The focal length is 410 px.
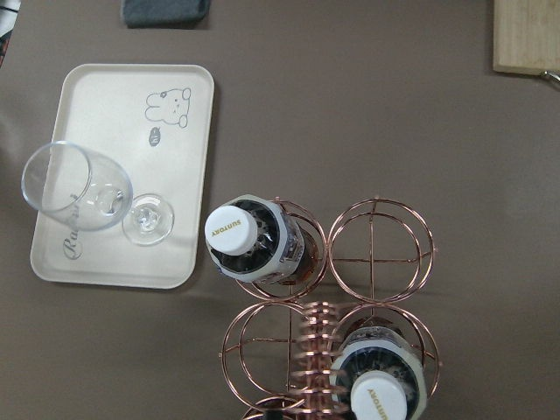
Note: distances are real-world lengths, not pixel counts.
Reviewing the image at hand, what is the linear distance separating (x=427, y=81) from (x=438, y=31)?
75mm

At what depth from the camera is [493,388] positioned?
17.99 inches

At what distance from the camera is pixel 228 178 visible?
1.756 ft

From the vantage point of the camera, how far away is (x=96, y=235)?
21.09 inches

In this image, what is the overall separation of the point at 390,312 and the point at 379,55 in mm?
338

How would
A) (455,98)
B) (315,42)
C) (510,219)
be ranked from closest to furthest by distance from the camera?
(510,219)
(455,98)
(315,42)

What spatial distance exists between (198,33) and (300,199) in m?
0.285

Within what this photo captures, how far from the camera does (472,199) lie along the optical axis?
50.1 centimetres

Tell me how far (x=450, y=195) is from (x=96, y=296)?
46.4cm

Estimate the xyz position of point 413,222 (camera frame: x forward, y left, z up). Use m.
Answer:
(0.508, -0.166, -0.013)

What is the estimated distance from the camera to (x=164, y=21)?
59.7cm

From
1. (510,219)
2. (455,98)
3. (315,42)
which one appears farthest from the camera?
(315,42)

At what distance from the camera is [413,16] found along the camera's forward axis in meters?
0.556

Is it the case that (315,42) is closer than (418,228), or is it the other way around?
(418,228)

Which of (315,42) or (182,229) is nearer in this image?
(182,229)

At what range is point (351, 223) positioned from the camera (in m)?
0.509

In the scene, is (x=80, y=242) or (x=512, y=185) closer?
(x=512, y=185)

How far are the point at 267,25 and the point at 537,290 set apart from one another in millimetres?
487

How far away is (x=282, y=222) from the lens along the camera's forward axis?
334mm

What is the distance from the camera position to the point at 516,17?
1.765ft

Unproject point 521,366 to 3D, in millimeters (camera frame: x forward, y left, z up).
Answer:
(459, -273, -174)

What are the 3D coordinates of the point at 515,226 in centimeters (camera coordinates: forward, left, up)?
(49.0, -28.4, -1.7)

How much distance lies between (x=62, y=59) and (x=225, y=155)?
291 mm
